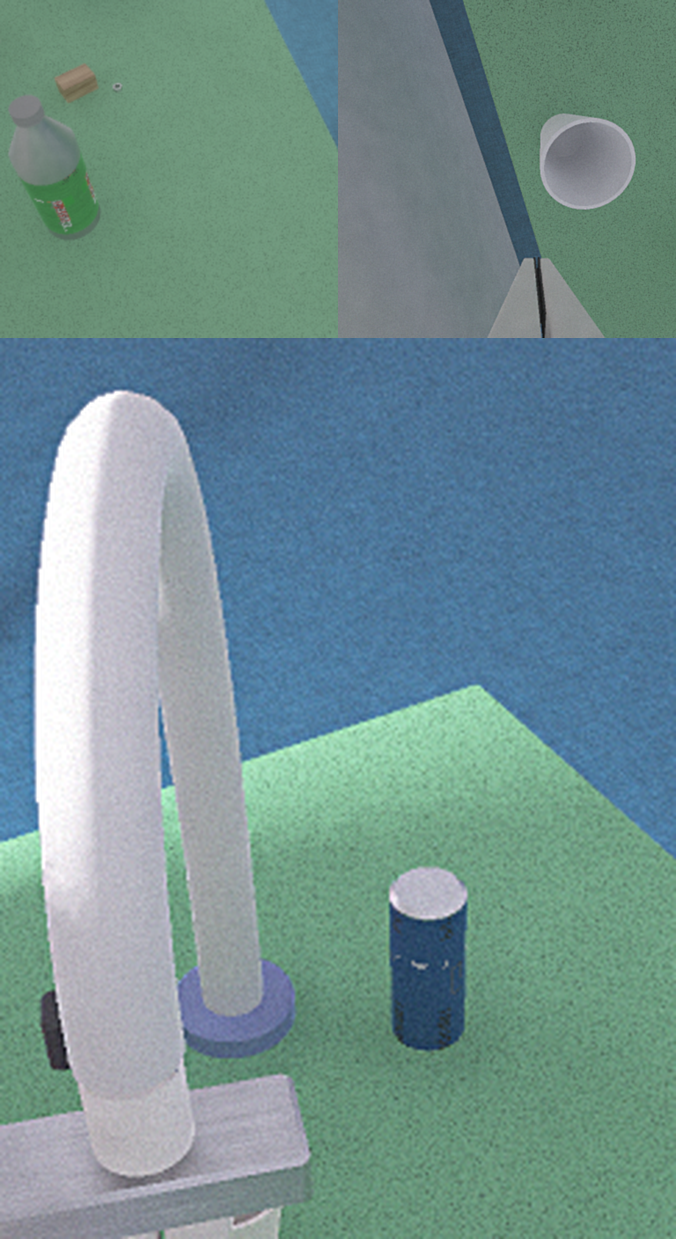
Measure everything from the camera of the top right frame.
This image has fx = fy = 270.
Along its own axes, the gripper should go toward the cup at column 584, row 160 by 0.063 m to the right and 0.004 m up.
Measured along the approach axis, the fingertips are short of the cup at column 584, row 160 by 0.172 m.
